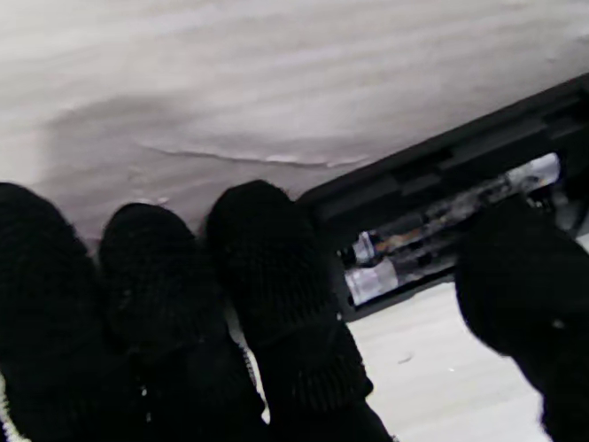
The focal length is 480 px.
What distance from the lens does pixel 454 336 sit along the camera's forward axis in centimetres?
14.9

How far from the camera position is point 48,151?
0.07 m

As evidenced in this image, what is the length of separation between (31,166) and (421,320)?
106 millimetres

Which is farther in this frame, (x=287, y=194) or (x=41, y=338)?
(x=287, y=194)

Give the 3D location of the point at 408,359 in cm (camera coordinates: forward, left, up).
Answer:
(15.0, -3.5, -4.3)

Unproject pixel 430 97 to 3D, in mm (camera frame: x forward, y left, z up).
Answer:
(90, -24, 22)

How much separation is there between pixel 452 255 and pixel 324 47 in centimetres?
5.2

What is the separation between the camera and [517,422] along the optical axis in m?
0.22

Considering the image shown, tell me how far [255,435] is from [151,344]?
0.02 meters

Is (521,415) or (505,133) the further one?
(521,415)

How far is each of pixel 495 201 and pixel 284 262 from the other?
0.147 ft

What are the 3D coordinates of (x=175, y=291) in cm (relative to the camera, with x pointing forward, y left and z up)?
(7.0, 1.8, -1.1)

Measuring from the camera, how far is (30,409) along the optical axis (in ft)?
0.20

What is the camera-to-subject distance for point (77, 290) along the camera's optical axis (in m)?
0.06

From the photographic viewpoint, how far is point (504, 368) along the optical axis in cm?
17.5

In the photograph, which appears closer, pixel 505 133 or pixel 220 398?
pixel 220 398

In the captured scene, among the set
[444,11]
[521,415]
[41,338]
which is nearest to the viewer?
[41,338]

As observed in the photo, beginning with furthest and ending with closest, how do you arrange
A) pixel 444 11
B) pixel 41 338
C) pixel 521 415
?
pixel 521 415
pixel 444 11
pixel 41 338

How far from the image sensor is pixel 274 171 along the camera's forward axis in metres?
0.09

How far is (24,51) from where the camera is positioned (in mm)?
64

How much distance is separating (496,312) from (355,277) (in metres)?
0.03

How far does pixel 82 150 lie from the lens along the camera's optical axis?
0.07m
